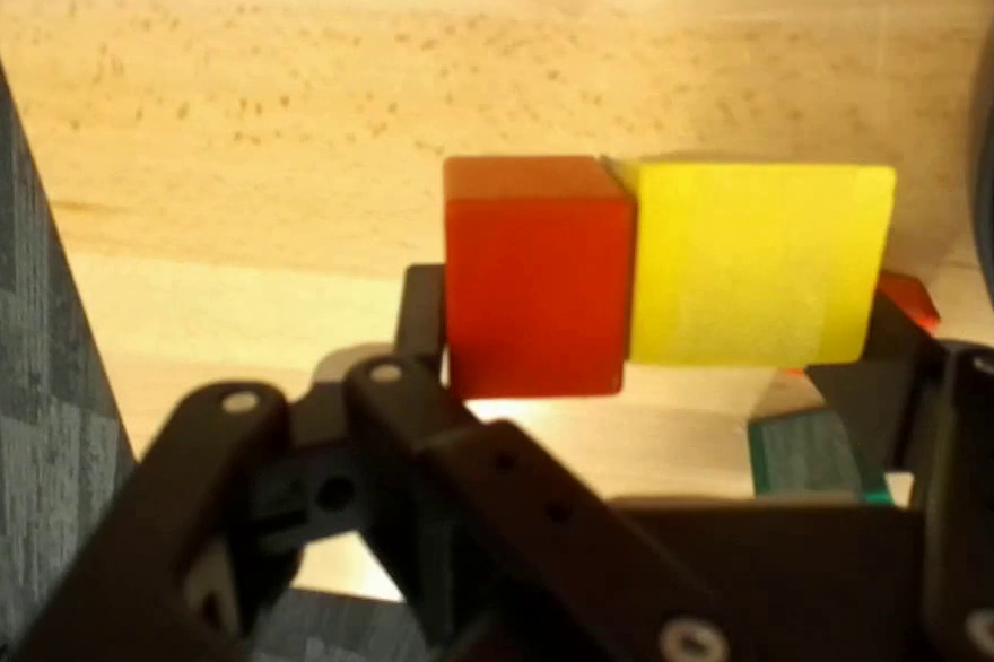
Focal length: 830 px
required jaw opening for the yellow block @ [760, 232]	39 mm
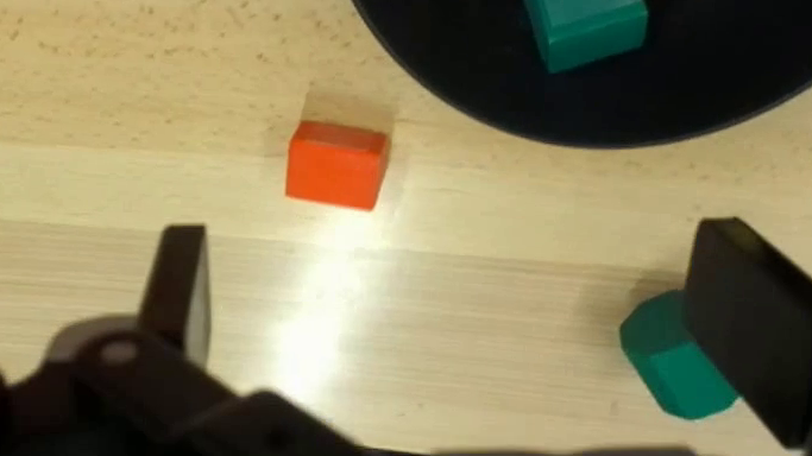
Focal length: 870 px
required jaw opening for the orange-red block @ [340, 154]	39 mm
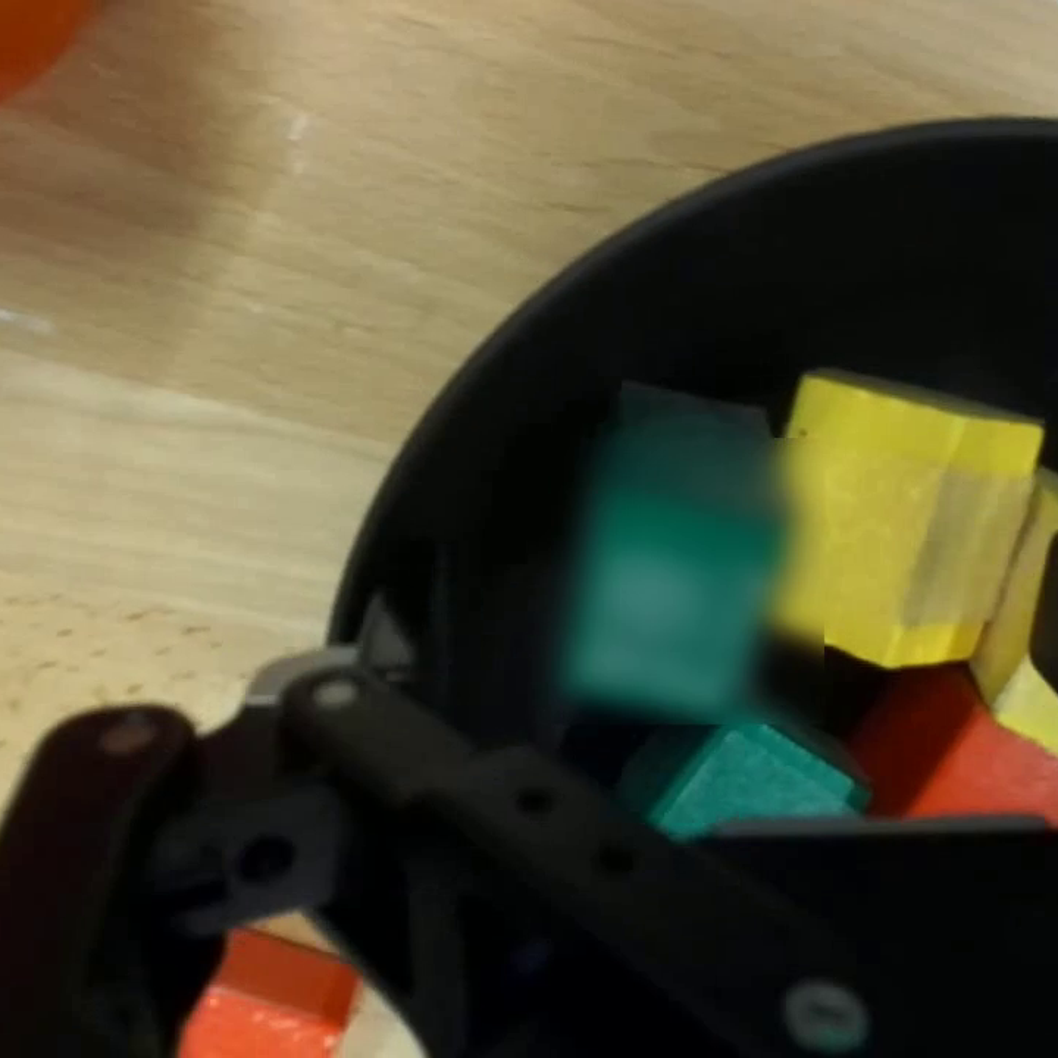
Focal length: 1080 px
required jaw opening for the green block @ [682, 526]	29 mm
